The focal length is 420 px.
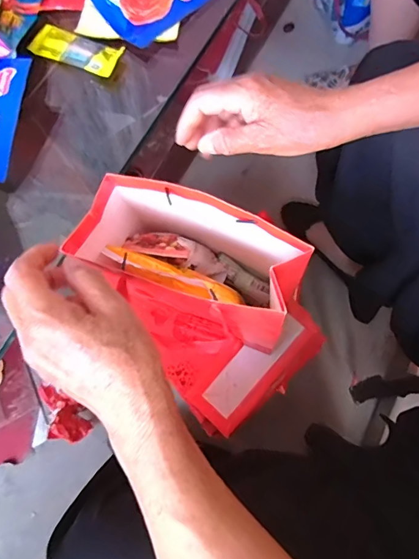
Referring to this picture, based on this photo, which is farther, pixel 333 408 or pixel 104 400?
pixel 333 408

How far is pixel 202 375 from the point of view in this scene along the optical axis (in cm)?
57.0

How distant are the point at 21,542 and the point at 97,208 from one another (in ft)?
2.134

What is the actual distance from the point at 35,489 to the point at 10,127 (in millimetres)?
625

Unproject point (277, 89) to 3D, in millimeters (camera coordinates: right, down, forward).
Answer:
(53, -147, 309)

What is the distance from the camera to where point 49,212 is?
2.892 ft

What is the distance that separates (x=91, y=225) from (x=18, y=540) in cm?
64.3

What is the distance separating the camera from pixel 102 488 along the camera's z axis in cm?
33.3

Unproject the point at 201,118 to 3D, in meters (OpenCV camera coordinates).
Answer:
(-0.006, -0.138, 0.349)

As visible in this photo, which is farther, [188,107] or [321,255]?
[321,255]

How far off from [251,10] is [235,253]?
58.0cm

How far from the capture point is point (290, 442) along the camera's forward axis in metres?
0.684

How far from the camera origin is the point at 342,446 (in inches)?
22.62

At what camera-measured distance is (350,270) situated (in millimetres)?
754

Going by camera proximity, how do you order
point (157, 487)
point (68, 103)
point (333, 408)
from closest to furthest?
point (157, 487)
point (333, 408)
point (68, 103)

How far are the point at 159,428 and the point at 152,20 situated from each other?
1.315 ft

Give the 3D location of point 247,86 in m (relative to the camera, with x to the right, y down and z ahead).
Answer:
(0.030, -0.151, 0.314)

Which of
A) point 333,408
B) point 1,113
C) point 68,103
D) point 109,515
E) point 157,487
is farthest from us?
point 68,103

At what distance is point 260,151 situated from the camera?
33.3cm

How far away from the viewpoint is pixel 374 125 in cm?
30.7

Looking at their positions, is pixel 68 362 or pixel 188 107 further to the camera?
pixel 188 107

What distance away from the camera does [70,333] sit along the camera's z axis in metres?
0.266

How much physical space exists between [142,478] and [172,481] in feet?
0.067
